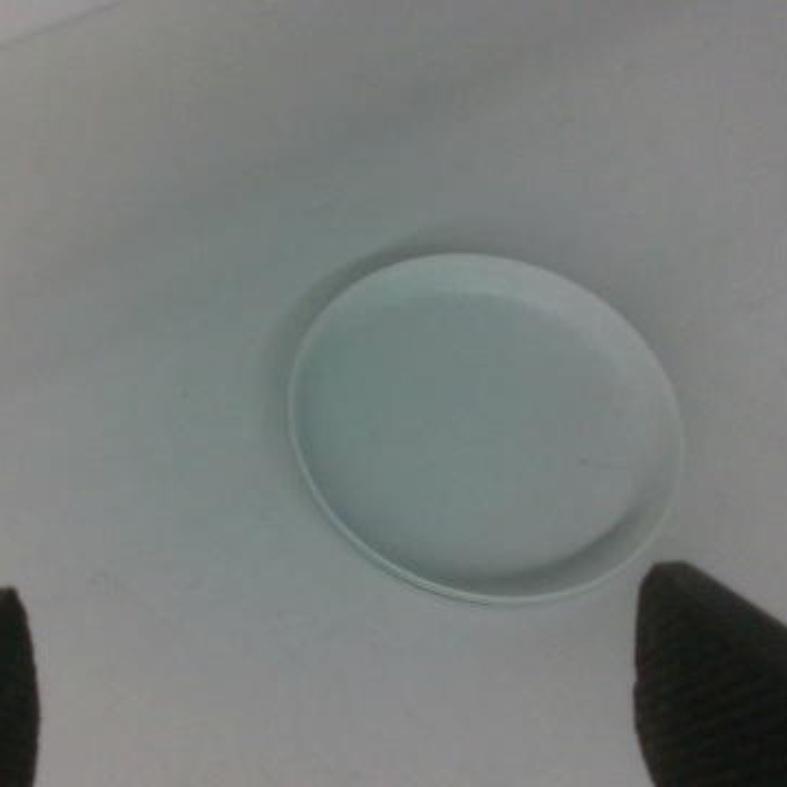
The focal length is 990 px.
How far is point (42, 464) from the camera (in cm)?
48.3
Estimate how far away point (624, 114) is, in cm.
60.6
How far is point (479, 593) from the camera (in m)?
0.440
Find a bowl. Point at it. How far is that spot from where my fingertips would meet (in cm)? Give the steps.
Where the fingertips would meet: pixel (354, 636), depth ≈ 11.9 cm
Bowl: pixel (490, 427), depth ≈ 49.3 cm
Ahead = object depth - fingertip depth = 49.3 - 11.9 = 37.4 cm
Right of the fingertips ≈ 8.0 cm
Down from the fingertips ≈ -1.4 cm
Total distance = √(ahead² + right² + down²) = √(37.4² + 8.0² + (-1.4)²) = 38.3 cm
